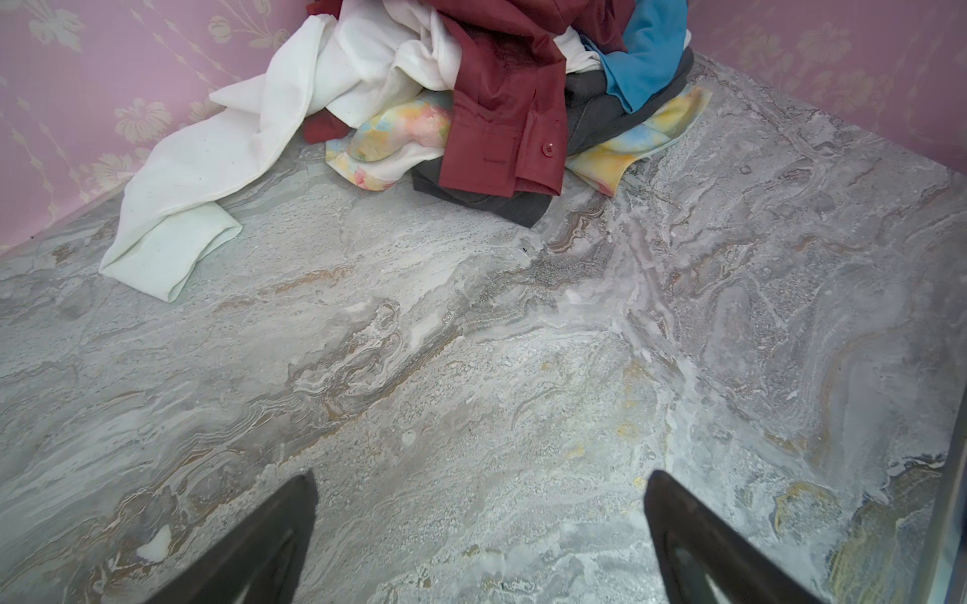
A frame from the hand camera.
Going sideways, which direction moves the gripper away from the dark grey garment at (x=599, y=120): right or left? left
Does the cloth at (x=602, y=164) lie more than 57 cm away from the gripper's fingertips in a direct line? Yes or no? no
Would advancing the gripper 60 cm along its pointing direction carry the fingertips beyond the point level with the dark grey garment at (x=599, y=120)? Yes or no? yes
